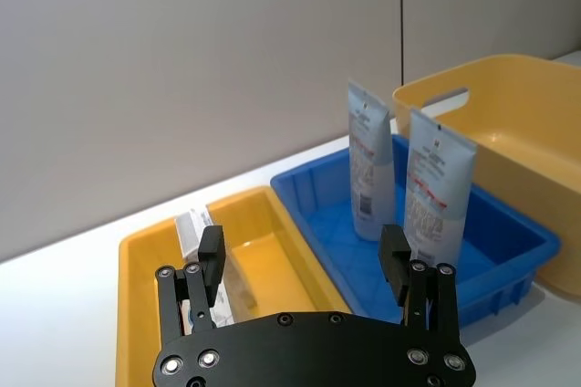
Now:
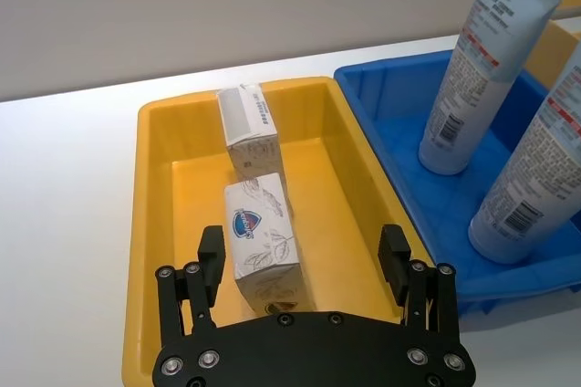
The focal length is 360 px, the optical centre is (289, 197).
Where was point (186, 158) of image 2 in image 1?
hidden
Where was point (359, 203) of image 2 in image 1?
[306, 281]
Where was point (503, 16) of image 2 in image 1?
[365, 123]
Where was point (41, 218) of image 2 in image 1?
[43, 352]
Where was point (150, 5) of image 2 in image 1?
[121, 160]
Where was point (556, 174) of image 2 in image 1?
[427, 225]
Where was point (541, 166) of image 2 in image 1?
[418, 221]
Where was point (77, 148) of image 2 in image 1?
[71, 285]
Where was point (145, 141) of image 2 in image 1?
[125, 267]
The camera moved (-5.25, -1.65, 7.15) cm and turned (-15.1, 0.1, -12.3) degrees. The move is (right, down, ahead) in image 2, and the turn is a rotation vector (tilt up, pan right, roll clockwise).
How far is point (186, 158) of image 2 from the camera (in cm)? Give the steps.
In image 1: hidden, so can't triangulate
Estimated depth ≈ 37.4 cm
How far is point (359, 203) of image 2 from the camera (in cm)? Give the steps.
In image 1: (306, 281)
Lens distortion: small
Corrected for the turn = (306, 281) rotated by (15.1, -0.1, 12.3) degrees = (297, 187)
Shift in x = 297 − 359 = -62 px
Pixels from centre = 297 − 289 = 8 px
Depth = (focal length × move right − pixels from centre × move ahead) / shift = (360 × (-5.25) − 8 × 7.15) / (-62) = (-1890 − 57.2) / (-62) = -1947.2 / (-62) = 31.4 cm
